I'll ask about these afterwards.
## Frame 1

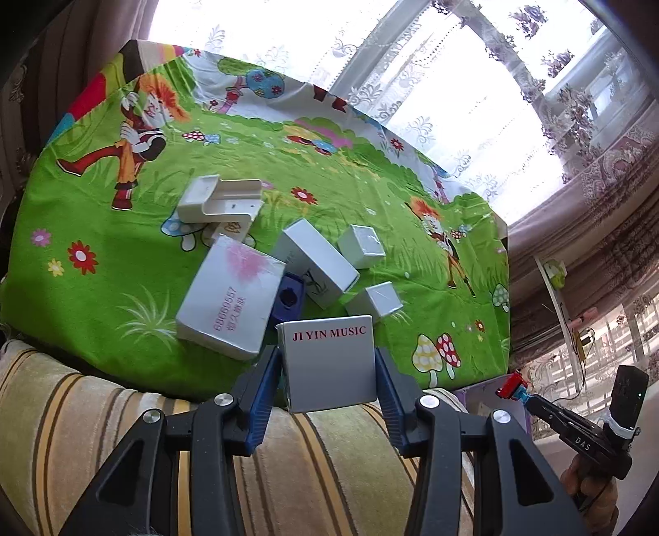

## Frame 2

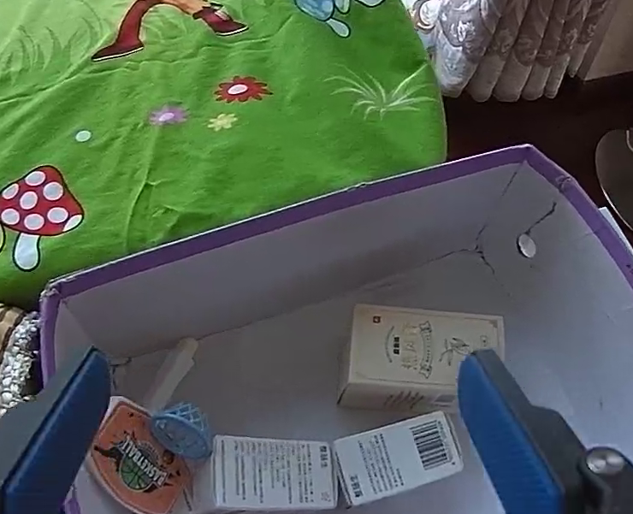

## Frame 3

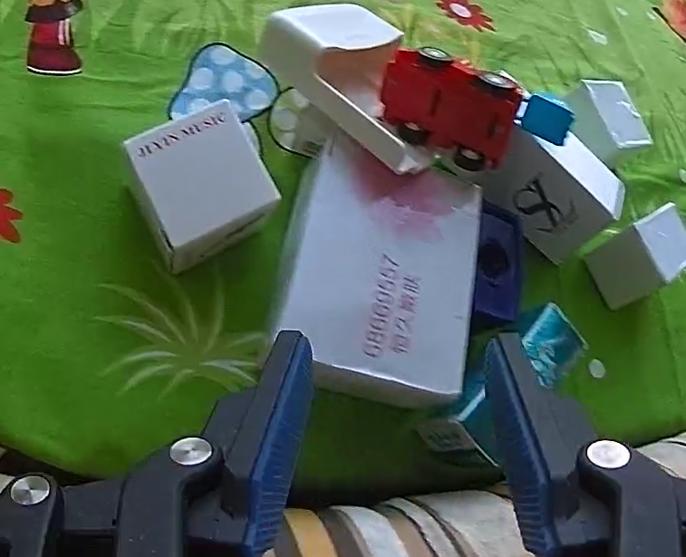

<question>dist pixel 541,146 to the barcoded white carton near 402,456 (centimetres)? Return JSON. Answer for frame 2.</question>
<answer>{"answer_cm": 110.1}</answer>
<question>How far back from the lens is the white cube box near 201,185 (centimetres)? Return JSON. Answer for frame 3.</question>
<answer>{"answer_cm": 17.3}</answer>
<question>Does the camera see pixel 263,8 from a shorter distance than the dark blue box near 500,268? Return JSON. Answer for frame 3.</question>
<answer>{"answer": false}</answer>
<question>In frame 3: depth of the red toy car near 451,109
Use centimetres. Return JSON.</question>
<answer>{"answer_cm": 20.0}</answer>
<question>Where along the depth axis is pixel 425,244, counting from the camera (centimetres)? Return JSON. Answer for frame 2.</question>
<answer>{"answer_cm": 36.3}</answer>
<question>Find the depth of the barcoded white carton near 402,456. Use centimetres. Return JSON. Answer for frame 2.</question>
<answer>{"answer_cm": 27.7}</answer>
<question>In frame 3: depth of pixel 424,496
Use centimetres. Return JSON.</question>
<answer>{"answer_cm": 21.3}</answer>
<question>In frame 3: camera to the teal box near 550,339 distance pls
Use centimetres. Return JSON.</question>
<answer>{"answer_cm": 20.8}</answer>
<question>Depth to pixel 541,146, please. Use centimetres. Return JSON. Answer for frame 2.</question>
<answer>{"answer_cm": 118.5}</answer>
